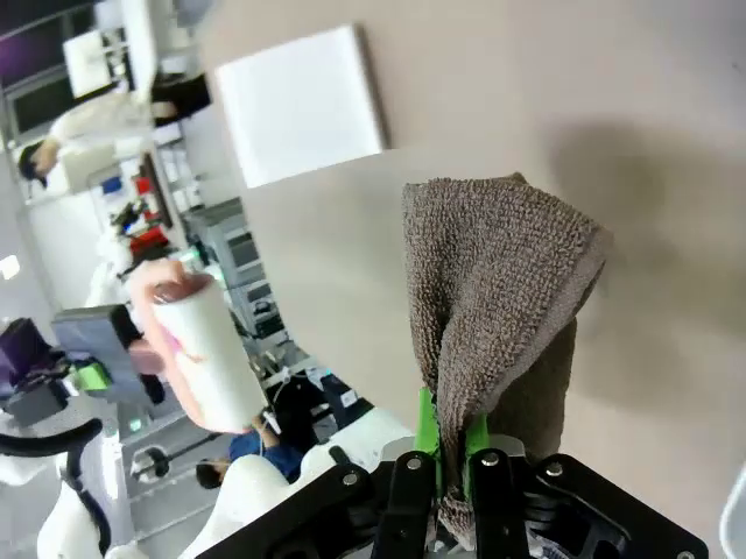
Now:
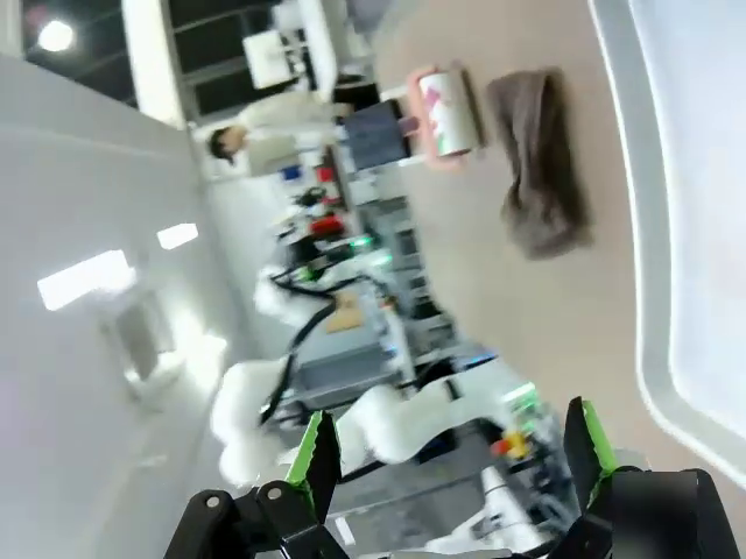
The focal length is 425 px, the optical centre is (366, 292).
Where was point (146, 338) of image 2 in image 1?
out of view
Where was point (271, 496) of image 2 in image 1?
on the gripper
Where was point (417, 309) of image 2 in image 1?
[261, 326]
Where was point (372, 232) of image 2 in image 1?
[200, 244]
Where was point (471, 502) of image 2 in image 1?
hidden
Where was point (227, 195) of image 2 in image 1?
[47, 218]
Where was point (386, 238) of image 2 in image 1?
[216, 250]
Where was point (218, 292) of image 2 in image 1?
[49, 327]
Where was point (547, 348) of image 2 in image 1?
hidden
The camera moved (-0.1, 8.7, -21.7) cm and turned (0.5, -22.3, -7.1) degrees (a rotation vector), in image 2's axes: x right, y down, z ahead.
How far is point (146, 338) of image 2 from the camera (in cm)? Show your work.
Match in image 1: out of view, so can't triangulate
Depth ≈ 282.0 cm
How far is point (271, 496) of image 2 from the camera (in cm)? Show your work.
Match in image 1: it moves with the camera, so can't triangulate
Depth ≈ 9.2 cm
